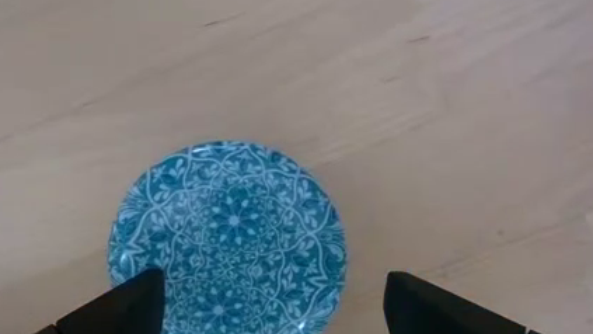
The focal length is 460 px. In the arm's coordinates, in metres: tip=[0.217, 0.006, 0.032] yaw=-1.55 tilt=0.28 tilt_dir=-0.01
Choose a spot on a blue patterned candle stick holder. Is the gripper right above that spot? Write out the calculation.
Blue patterned candle stick holder: pixel (227, 257)
Going straight down, the gripper lands at: (270, 282)
Error right in the picture ≈ -0.012 m
Error up in the picture ≈ 0.007 m
Picture right, in the arm's axes = (cos(yaw), sin(yaw)) = (cos(-1.55), sin(-1.55)) = (0.021, -1.000)
Picture up, in the arm's axes = (-sin(yaw), cos(yaw)) = (1.000, 0.021)
Move = error right * picture right + error up * picture up = -0.012 * (0.021, -1.000) + 0.007 * (1.000, 0.021) = (0.007, 0.012) m
Target = tip + move = (0.217, 0.006) + (0.007, 0.012) = (0.224, 0.018) m
Length of the move = sqrt(0.007^2 + 0.012^2) = 0.014 m
Lined up (within 0.02 m)? 0.014 < 0.02, so yes
